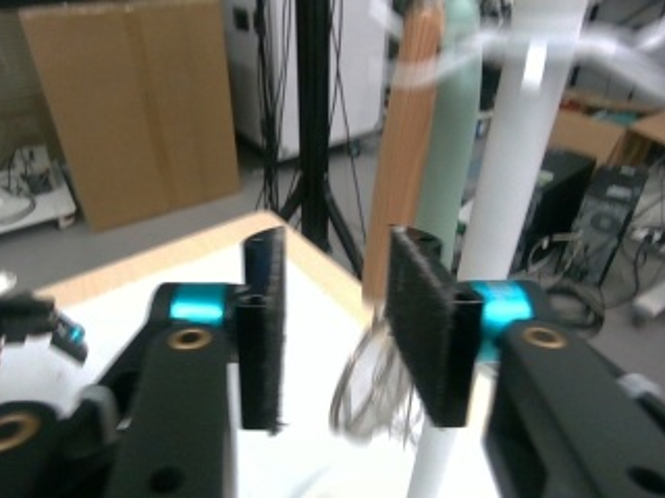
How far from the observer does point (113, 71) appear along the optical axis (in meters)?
1.674

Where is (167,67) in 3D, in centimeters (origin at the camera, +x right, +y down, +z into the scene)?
(-67.3, -74.0, 177.7)

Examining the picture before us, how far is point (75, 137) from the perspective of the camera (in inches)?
67.83

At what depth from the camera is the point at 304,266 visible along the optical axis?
74.2cm

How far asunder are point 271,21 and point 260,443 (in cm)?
164.5

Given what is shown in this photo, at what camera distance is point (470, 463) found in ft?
1.522

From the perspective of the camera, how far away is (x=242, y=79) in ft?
7.664

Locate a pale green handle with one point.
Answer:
(451,115)

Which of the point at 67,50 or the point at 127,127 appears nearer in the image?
the point at 67,50

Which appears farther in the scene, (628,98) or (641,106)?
(628,98)

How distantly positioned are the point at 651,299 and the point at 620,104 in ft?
4.592

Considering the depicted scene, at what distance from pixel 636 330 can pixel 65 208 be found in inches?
88.95

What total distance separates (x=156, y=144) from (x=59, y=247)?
2.020 feet

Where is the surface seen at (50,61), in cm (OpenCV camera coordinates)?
(-102.5, -68.6, 154.5)

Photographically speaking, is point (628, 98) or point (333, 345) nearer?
point (333, 345)

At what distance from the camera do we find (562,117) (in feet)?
7.849

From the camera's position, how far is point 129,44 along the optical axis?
1659mm

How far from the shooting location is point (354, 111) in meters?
2.573
